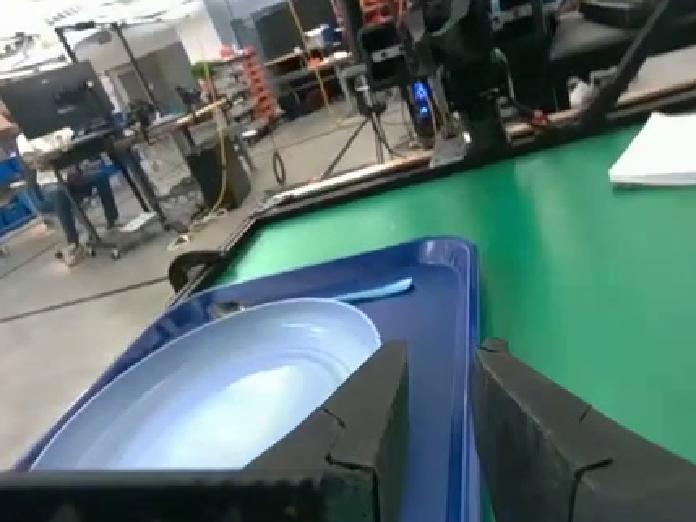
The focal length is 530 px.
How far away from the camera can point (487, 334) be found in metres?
0.33

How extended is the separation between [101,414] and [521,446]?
399mm

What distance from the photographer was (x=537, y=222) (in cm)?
41.7

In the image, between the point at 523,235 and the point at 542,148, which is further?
the point at 542,148

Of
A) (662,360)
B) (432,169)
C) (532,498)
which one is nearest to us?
(532,498)

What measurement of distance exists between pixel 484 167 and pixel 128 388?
0.41 metres

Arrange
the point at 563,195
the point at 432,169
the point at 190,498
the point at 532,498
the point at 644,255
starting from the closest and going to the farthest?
the point at 190,498
the point at 532,498
the point at 644,255
the point at 563,195
the point at 432,169

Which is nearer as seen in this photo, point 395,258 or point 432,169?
point 395,258

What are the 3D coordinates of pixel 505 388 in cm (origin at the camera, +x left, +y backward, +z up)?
(-2.4, -7.8, -2.0)

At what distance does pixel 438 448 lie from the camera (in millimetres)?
265

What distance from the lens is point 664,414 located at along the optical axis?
22.5cm

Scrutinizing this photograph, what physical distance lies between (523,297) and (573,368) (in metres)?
0.08

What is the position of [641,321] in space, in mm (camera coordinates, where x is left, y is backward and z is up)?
(-163, -278, -34)

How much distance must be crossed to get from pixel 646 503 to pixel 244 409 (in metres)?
0.34

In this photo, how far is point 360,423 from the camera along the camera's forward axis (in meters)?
0.07

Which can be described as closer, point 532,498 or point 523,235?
point 532,498

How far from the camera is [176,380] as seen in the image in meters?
0.43

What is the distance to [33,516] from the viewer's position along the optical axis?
3.7 cm

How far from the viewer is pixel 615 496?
4.7cm

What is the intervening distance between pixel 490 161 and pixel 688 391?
0.39 m

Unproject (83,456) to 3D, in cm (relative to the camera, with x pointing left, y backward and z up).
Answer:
(18.0, -37.0, -13.4)

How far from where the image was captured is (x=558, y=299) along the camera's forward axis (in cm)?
32.4

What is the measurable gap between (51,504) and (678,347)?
288 mm
